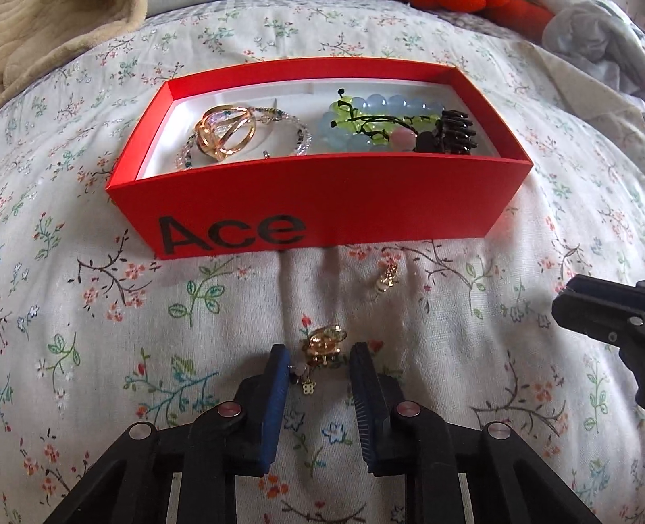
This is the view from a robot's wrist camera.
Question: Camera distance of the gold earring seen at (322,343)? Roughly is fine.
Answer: about 12 cm

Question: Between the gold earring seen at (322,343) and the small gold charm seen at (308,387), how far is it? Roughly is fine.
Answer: about 2 cm

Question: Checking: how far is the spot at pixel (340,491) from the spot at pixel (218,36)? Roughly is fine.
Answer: about 44 cm

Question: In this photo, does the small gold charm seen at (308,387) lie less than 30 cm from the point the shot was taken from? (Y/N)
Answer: Y

